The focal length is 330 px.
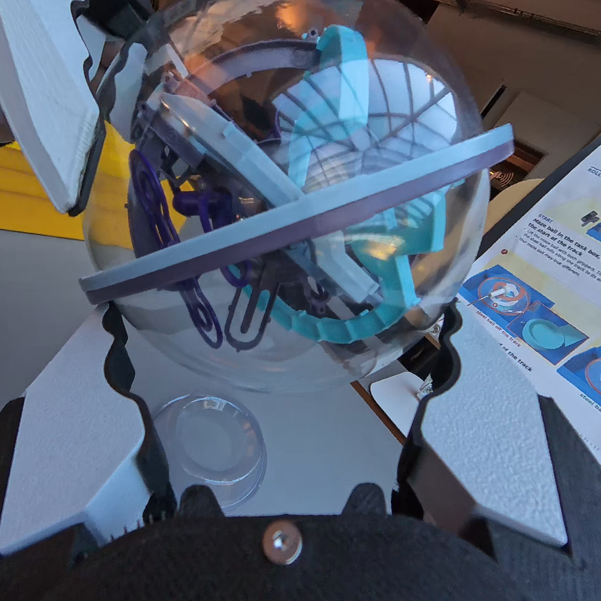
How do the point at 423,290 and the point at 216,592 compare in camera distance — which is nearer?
the point at 216,592

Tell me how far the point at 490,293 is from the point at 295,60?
0.381 m

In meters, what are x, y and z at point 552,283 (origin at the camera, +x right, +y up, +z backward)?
(0.278, 0.018, -0.380)

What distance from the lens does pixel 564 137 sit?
12.420ft

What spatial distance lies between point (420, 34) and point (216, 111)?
0.060m

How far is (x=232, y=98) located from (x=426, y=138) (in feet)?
0.160

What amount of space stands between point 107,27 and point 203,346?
16.0 centimetres

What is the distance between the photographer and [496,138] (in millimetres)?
81

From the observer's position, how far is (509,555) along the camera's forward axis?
2.04 inches

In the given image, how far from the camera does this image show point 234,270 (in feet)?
0.273

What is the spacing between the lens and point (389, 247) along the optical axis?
0.281ft

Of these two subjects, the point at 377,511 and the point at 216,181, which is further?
the point at 216,181

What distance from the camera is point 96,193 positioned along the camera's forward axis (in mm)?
93

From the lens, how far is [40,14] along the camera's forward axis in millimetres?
83

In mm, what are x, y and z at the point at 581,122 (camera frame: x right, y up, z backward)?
(2948, 1865, -3692)

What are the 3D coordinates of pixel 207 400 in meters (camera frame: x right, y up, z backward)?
(-0.094, -0.100, -0.323)

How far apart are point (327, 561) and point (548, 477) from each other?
0.046 m

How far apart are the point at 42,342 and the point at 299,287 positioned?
0.302 meters

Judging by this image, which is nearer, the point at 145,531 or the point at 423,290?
the point at 145,531

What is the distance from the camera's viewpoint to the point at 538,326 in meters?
0.375

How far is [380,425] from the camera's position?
438mm
